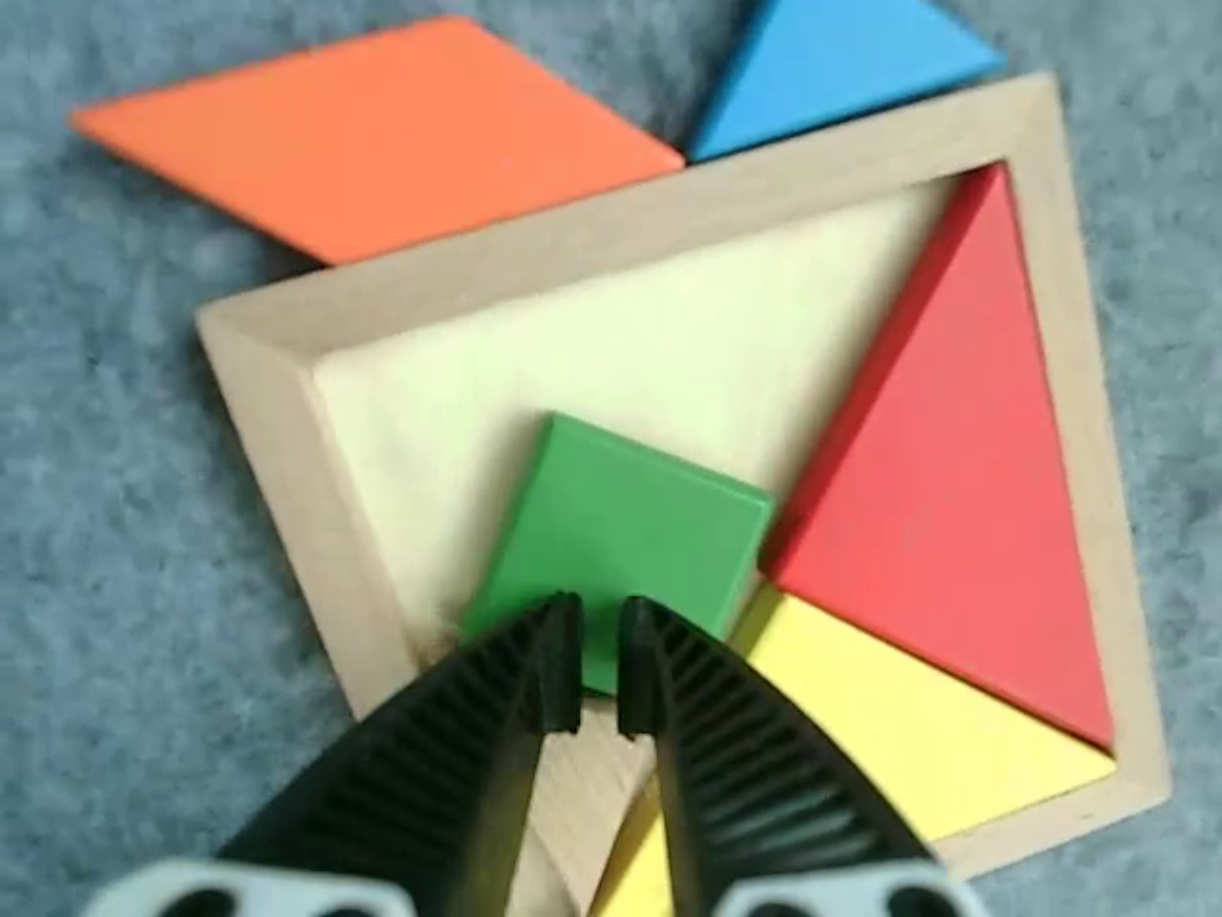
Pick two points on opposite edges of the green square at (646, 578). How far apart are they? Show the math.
Physical size ≈ 3.7 cm
Edges: (503, 524), (738, 614)
Size in pixels = sqrt((738 - 503)^2 + (614 - 524)^2) = 252 px
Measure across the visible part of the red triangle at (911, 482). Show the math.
Physical size ≈ 4.2 cm
Edges: (789, 506), (1059, 455)
Size in pixels = sqrt((1059 - 789)^2 + (506 - 455)^2) = 275 px
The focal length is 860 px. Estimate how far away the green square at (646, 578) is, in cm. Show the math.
Depth = focal length * physical size / size in pixels = 860 * 3.7 / 252 = 12.6 cm
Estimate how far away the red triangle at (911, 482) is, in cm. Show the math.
Depth = focal length * physical size / size in pixels = 860 * 4.2 / 275 = 13.1 cm
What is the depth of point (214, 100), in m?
0.103
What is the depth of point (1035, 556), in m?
0.134
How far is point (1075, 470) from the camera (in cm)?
13.3
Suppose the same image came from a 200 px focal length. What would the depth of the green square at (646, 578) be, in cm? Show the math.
Depth = focal length * physical size / size in pixels = 200 * 3.7 / 252 = 2.9 cm
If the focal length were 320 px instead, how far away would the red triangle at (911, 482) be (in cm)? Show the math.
Depth = focal length * physical size / size in pixels = 320 * 4.2 / 275 = 4.9 cm
